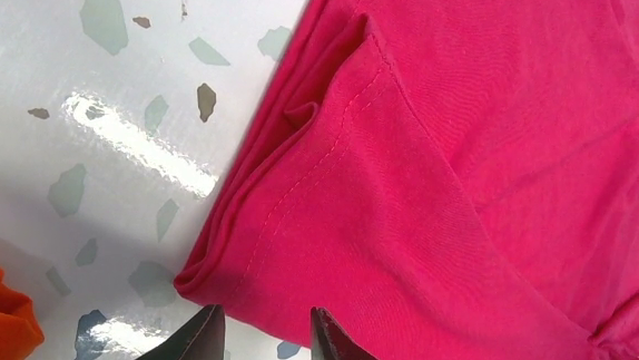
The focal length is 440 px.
- Along the direction of approach, how far does the pink fabric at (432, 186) lie ahead of the tips?
- 73 mm.
- The pink fabric sideways from the fingers: how far?
- 75 mm to the right.
